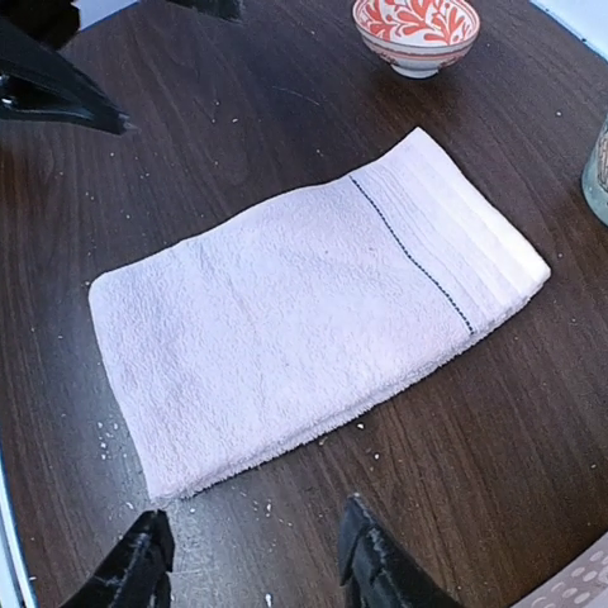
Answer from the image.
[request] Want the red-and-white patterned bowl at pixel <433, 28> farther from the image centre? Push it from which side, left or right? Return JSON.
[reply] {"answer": "left"}
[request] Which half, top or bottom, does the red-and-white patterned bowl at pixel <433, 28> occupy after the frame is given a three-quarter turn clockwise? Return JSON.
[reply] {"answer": "top"}
